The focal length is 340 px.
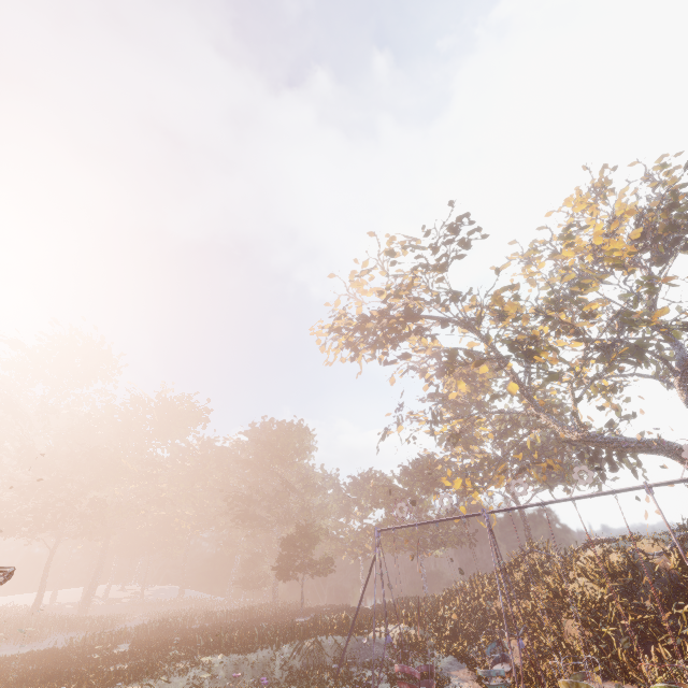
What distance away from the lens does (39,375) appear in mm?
55375

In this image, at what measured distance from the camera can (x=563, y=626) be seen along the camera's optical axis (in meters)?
16.9

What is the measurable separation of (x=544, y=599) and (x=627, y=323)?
16913mm

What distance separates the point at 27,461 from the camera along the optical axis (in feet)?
152

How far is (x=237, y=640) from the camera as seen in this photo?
21.7 meters

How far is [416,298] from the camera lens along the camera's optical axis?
84.1ft

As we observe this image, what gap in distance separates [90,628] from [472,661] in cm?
4449

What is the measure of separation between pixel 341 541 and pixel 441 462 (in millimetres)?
24086

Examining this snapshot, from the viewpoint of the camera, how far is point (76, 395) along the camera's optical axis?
2249 inches

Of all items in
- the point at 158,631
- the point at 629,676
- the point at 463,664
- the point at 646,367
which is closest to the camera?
the point at 629,676

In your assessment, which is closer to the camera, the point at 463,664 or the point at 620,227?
the point at 463,664

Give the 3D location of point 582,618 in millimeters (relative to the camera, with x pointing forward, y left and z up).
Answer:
(15805, -10940, -12619)

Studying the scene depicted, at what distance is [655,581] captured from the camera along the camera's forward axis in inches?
607

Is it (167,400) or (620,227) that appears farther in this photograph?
(167,400)

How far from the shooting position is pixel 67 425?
54.8 m

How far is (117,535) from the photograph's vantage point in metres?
72.8

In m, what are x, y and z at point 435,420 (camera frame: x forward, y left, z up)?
(26.59, -7.11, -5.94)

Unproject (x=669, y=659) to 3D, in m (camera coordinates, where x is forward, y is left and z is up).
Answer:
(12.97, -12.26, -11.89)

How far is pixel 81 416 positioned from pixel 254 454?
31461 millimetres

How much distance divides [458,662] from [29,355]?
224ft

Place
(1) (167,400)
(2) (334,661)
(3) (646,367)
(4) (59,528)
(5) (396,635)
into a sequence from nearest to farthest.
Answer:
(2) (334,661), (5) (396,635), (3) (646,367), (4) (59,528), (1) (167,400)

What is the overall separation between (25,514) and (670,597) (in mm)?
61657

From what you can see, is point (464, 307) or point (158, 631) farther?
point (158, 631)
